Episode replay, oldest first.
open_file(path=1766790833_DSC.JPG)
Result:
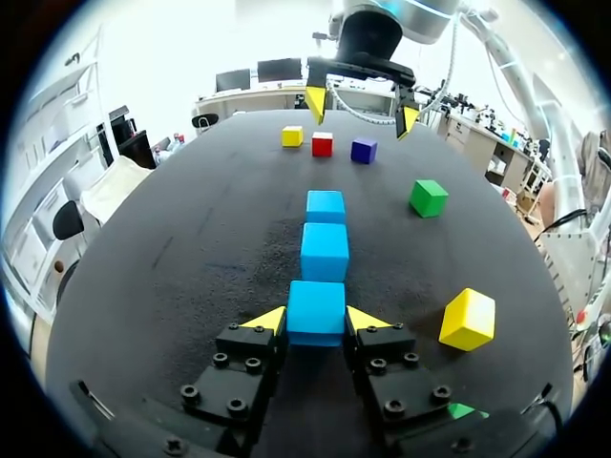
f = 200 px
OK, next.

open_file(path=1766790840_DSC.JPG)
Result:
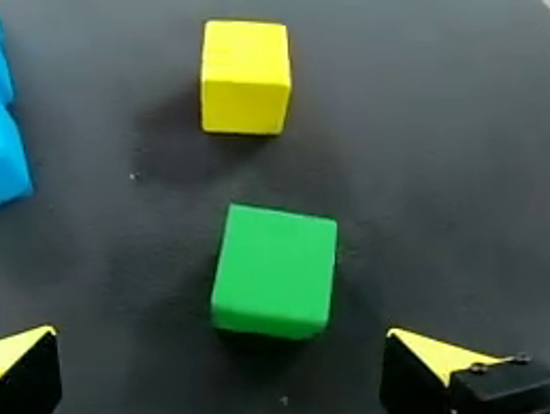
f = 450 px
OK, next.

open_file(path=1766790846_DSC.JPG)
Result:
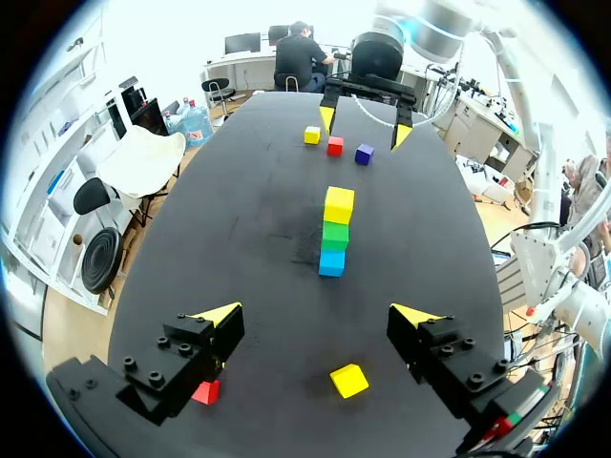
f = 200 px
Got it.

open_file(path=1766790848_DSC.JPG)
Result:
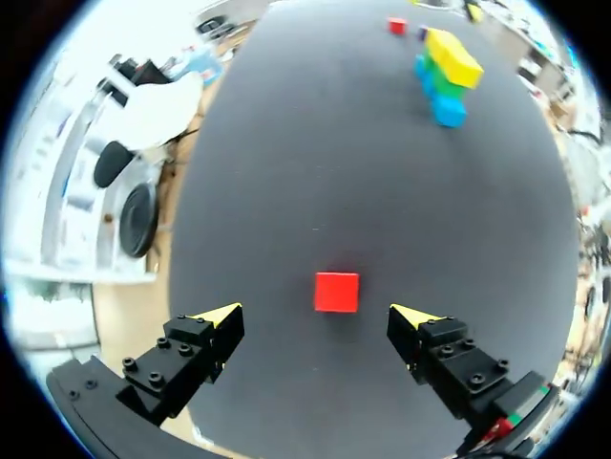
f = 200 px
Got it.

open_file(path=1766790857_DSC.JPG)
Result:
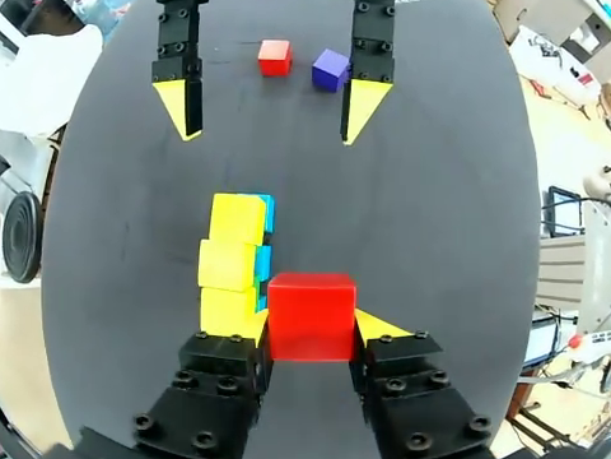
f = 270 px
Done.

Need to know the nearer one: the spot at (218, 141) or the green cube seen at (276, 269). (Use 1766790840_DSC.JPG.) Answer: The green cube seen at (276, 269) is nearer.
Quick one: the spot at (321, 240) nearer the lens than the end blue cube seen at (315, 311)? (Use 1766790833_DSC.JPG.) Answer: no
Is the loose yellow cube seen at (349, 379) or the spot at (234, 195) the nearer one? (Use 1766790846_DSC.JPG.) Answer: I'd say the loose yellow cube seen at (349, 379).
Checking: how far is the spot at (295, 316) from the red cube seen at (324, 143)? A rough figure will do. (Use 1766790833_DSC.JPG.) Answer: Around 0.26 metres, point to point.
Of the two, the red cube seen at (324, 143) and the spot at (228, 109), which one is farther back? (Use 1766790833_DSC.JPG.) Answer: That would be the spot at (228, 109).
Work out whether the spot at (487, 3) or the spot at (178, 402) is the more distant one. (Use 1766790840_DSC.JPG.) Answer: I'd go with the spot at (487, 3).
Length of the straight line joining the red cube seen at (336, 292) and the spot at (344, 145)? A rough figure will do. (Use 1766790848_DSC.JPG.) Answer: It's about 0.15 metres.
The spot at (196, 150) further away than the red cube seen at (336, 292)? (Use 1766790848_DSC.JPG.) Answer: yes
